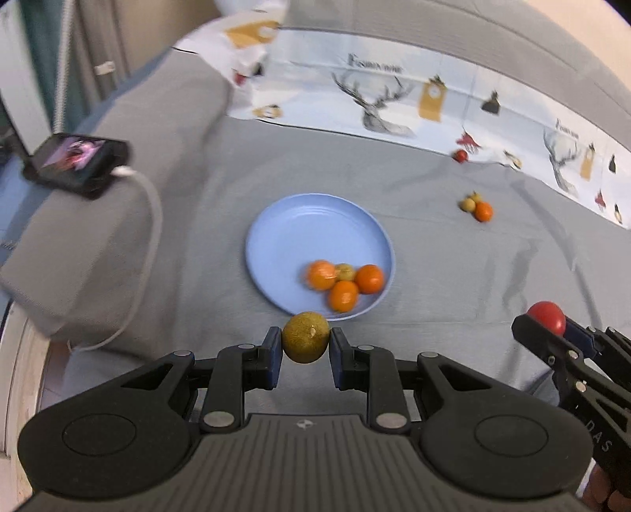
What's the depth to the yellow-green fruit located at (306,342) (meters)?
Approximately 0.136 meters
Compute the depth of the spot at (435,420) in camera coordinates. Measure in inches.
Approximately 2.2 inches
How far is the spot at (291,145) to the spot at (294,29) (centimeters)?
Approximately 29.3 centimeters
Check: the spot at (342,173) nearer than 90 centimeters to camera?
Yes
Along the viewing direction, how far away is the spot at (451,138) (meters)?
Approximately 0.598 meters
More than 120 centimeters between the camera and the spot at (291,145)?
No
